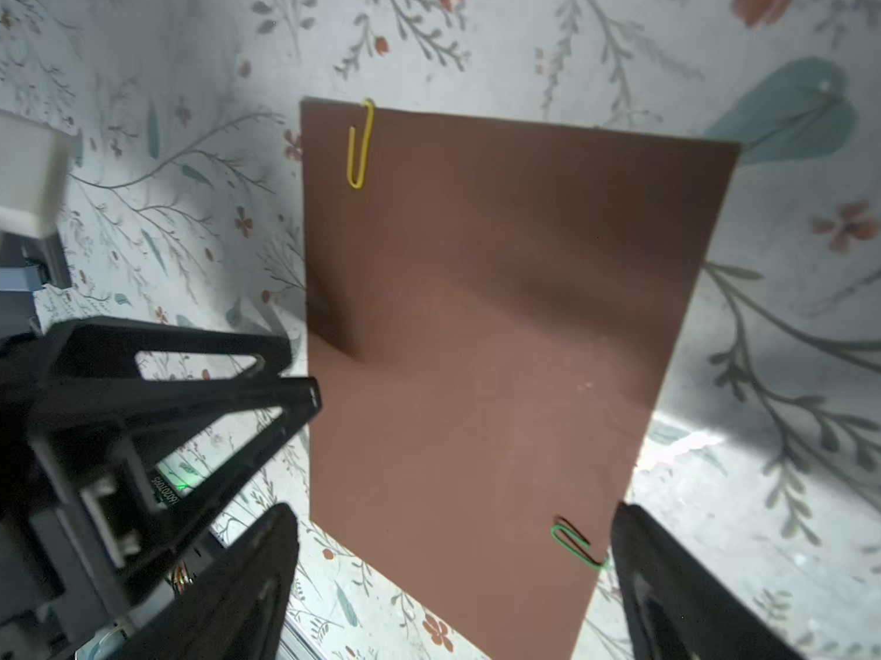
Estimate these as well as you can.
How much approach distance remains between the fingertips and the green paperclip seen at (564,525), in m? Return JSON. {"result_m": 0.031}
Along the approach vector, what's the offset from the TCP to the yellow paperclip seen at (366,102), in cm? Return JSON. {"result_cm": 9.1}
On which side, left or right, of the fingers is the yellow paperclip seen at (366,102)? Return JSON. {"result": "left"}
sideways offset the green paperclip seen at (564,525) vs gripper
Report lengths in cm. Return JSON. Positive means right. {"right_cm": 3.7}
